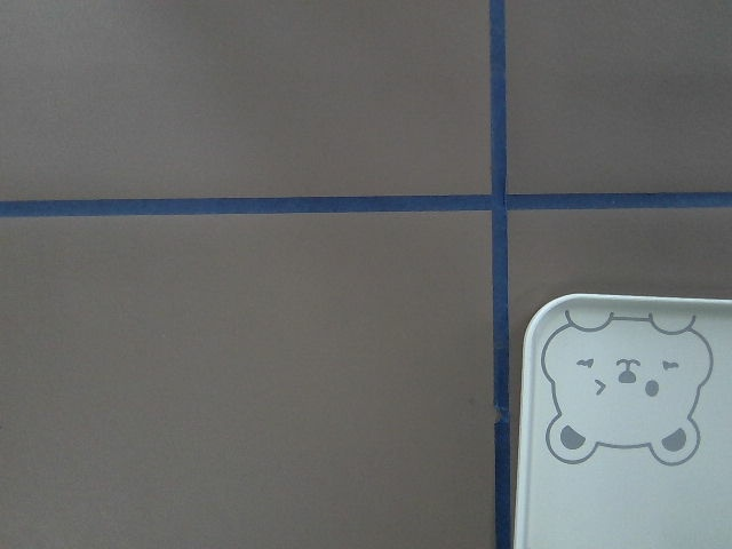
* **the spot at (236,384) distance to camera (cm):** 33.7
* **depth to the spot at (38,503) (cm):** 33.4
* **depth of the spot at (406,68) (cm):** 33.7
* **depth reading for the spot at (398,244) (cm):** 33.9
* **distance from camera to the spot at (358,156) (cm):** 33.7
